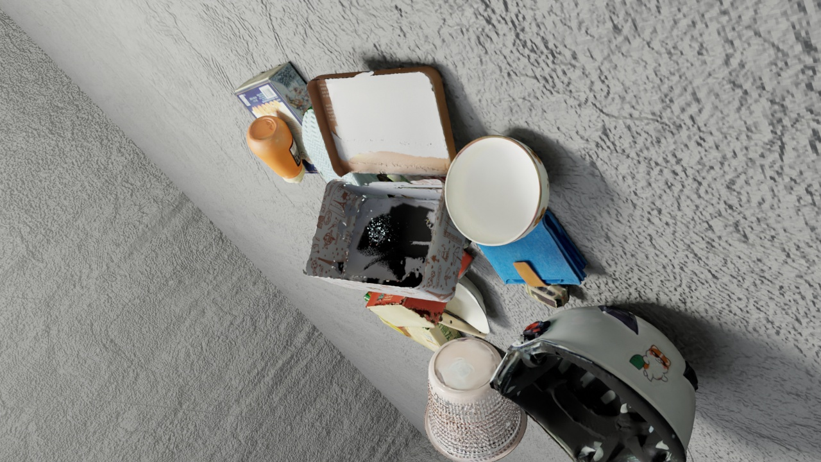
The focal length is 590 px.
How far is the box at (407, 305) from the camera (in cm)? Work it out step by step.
Edge pixels: (365, 305), (441, 317)
Real size across the view ≈ 14.0 cm
Size in the image = √((441 − 365)² + (317 − 305)²) = 77 px
Distance from the camera = focal length × real size / size in the image = 590 × 14.0 / 77 = 107.3 cm
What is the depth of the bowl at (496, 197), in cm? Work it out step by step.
Edge pixels: (495, 135), (495, 246)
Real size across the view ≈ 11.8 cm
Size in the image = 246 − 135 = 111 px
Distance from the camera = focal length × real size / size in the image = 590 × 11.8 / 111 = 62.7 cm
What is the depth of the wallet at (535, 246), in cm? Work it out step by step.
Edge pixels: (500, 278), (573, 242)
Real size across the view ≈ 10.1 cm
Size in the image = √((573 − 500)² + (278 − 242)²) = 81 px
Distance from the camera = focal length × real size / size in the image = 590 × 10.1 / 81 = 73.6 cm
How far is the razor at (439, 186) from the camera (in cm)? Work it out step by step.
Edge pixels: (379, 176), (467, 248)
Real size across the view ≈ 16.5 cm
Size in the image = √((467 − 379)² + (248 − 176)²) = 114 px
Distance from the camera = focal length × real size / size in the image = 590 × 16.5 / 114 = 85.4 cm
